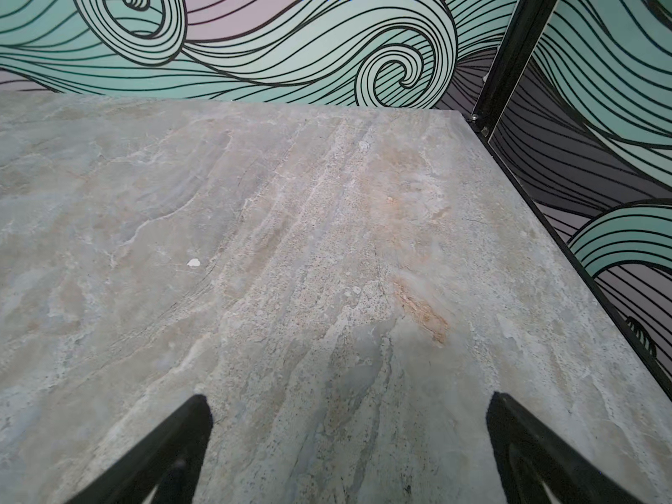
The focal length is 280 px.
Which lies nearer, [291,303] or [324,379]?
[324,379]

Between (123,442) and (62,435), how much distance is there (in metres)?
0.030

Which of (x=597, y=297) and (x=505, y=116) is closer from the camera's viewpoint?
(x=597, y=297)

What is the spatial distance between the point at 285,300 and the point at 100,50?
0.393m

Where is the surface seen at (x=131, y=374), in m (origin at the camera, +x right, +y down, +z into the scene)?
(-0.115, 0.065, 0.166)

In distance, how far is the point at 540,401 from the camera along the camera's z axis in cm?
17.0

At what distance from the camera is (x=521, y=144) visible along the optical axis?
0.378 m

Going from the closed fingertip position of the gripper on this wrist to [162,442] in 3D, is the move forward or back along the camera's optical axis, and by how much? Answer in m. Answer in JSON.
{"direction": "back", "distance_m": 0.022}

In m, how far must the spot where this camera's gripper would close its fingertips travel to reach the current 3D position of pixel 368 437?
0.075

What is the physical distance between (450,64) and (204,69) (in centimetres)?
33.6

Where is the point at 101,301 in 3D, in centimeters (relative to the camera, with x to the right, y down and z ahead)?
(-15.3, 3.0, 19.2)

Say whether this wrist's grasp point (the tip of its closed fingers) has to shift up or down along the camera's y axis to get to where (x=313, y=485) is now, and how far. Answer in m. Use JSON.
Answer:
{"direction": "down", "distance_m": 0.057}

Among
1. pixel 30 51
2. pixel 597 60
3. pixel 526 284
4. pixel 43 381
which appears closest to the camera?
pixel 43 381

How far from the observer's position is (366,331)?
0.627ft

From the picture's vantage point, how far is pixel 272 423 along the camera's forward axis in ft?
0.510

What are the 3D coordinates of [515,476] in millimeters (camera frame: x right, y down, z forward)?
(42, 49, 65)

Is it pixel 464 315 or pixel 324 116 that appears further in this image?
pixel 324 116

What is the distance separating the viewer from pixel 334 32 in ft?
1.178

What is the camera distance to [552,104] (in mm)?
329

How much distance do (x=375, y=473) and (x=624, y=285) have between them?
0.292 m

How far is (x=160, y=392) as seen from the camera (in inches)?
6.36

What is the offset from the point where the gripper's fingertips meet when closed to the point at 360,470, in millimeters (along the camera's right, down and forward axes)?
(10, 55, 50)

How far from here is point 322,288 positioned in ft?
0.687

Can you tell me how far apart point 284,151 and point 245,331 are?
19.7cm

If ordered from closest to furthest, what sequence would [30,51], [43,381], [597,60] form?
[43,381] → [597,60] → [30,51]

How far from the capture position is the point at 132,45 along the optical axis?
0.354 m

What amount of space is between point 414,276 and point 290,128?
0.755 ft
